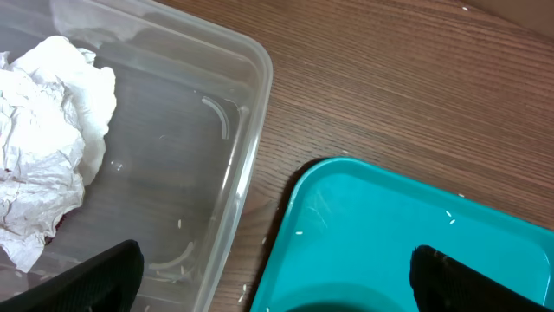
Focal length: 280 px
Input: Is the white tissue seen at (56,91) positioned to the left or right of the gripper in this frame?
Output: left
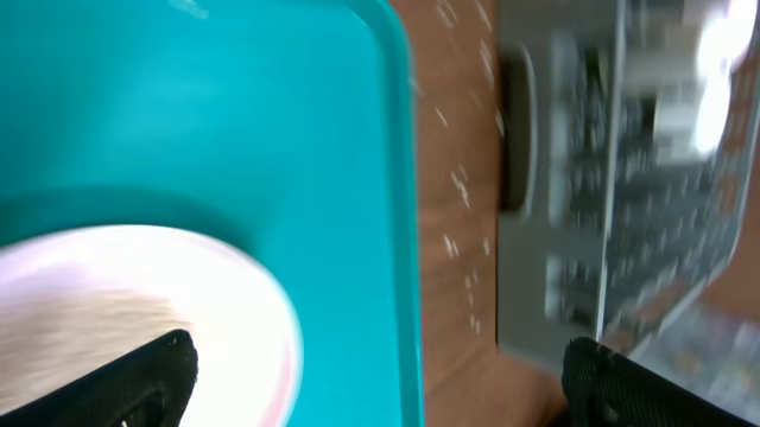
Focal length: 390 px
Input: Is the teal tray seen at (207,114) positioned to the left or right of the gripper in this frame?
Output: left
